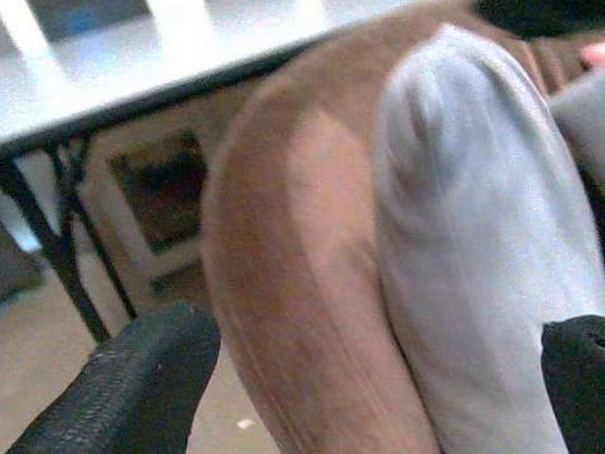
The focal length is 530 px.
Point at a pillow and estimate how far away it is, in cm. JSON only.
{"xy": [490, 251], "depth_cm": 34.4}
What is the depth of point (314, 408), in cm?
38.8
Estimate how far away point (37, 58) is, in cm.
94.1
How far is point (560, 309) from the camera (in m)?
0.365
